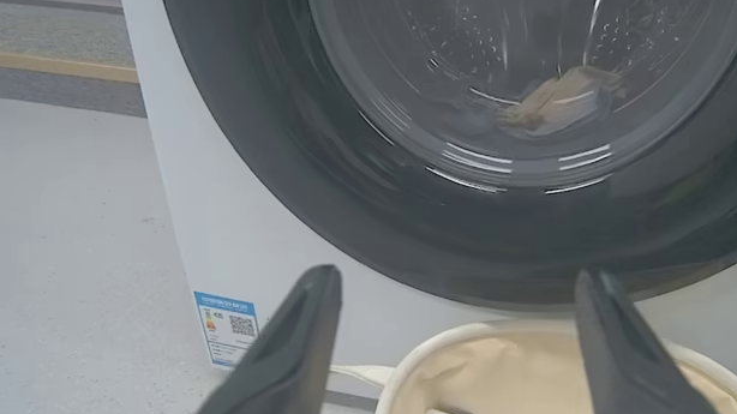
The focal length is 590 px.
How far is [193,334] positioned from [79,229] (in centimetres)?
34.7

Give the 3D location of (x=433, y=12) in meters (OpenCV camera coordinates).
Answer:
(0.046, -0.138, 0.420)

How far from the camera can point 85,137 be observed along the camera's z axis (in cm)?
130.8

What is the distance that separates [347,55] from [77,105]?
3.992 feet

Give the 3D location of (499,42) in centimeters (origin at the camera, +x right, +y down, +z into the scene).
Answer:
(9.3, -11.8, 41.7)

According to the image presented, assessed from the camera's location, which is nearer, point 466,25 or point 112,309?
point 466,25

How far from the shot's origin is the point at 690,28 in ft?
1.135

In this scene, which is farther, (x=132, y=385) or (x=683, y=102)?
(x=132, y=385)

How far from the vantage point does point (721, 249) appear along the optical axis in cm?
36.7

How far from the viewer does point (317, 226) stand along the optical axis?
0.470 m

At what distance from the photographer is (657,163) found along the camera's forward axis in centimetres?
37.8

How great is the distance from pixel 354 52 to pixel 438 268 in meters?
0.171

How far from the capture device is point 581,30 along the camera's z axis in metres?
0.391

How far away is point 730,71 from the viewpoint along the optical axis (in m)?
0.333

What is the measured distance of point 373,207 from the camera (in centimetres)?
44.5

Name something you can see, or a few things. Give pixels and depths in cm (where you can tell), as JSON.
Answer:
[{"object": "clothes", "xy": [557, 99]}, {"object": "washing machine", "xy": [209, 216], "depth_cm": 56.1}]

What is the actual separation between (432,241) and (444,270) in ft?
0.088
